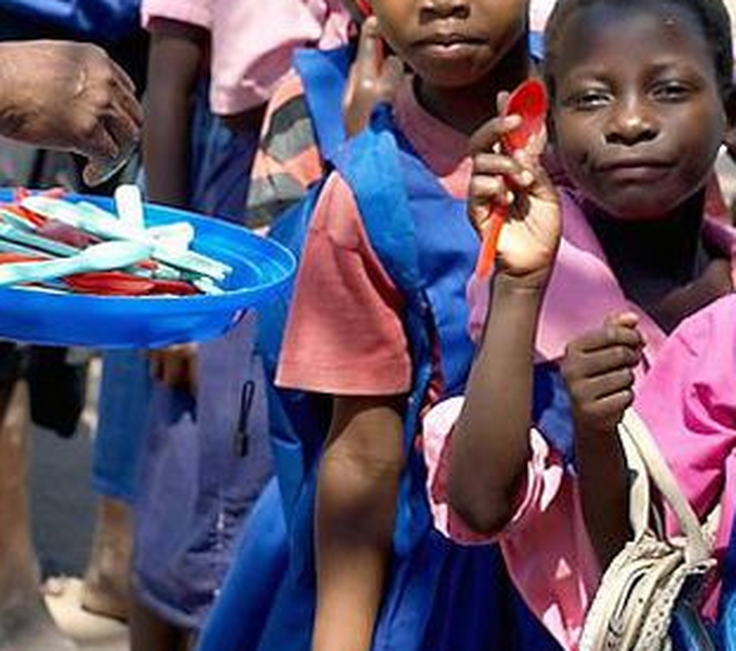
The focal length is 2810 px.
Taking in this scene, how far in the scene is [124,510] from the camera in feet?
16.5

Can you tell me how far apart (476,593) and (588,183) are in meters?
0.45

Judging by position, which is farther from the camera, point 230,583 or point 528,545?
point 230,583

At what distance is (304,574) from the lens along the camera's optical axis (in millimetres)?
3116

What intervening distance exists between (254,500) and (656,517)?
140 centimetres

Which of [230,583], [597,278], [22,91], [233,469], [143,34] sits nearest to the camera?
[22,91]

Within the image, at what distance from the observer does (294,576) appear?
3.13 m

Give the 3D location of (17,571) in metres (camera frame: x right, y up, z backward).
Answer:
(-0.61, -0.43, -4.91)

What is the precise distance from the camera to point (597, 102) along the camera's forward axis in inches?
113

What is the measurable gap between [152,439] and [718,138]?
1437 millimetres

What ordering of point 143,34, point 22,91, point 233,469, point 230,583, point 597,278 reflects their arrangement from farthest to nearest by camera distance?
point 143,34 → point 233,469 → point 230,583 → point 597,278 → point 22,91

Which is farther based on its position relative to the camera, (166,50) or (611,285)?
(166,50)

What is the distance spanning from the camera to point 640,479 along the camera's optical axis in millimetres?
2615

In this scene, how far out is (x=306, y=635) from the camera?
123 inches

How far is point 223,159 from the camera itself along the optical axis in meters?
4.07

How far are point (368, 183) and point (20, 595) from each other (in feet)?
7.17

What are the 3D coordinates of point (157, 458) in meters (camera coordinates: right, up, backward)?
(-0.31, -0.19, -4.10)

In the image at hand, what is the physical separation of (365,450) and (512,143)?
482 millimetres

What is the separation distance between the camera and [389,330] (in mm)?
2909

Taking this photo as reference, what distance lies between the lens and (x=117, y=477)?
453 centimetres

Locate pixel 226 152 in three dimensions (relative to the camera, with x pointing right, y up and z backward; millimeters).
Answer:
(-206, 250, -4059)

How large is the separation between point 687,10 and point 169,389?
4.46 ft

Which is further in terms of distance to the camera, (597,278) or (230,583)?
(230,583)
